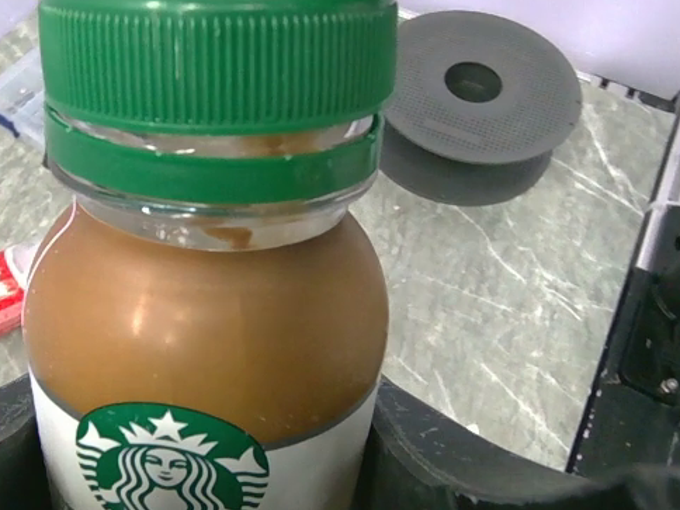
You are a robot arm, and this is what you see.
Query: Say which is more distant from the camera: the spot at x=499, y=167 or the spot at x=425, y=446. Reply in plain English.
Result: The spot at x=499, y=167 lies farther out.
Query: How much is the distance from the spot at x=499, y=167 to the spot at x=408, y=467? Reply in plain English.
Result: Approximately 0.561 metres.
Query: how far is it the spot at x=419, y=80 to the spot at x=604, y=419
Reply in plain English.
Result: Estimated: 0.338 metres.
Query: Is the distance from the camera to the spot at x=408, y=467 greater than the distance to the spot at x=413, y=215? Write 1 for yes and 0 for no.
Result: 0
